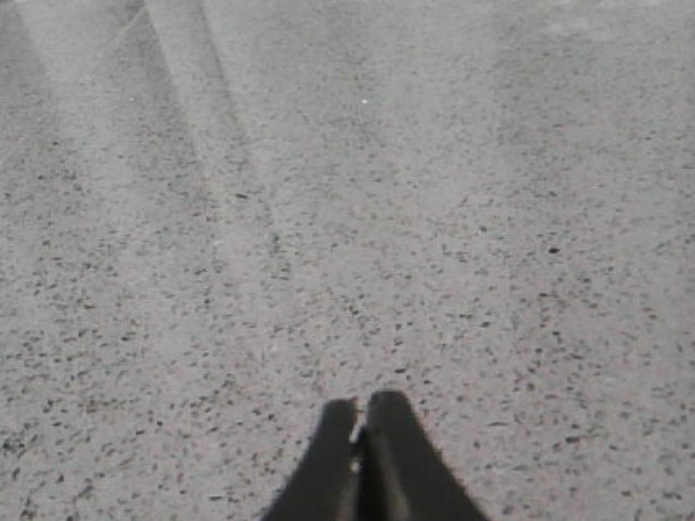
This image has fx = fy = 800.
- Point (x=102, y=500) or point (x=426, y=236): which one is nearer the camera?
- Point (x=102, y=500).
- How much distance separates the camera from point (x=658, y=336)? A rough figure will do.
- ~21 cm.
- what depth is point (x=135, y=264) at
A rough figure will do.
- ~28 cm.
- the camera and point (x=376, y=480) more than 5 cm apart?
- Yes.
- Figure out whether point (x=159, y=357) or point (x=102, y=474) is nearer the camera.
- Point (x=102, y=474).
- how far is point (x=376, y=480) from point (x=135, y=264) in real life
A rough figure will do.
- ~21 cm.
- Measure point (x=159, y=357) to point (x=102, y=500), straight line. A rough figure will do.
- ~5 cm.
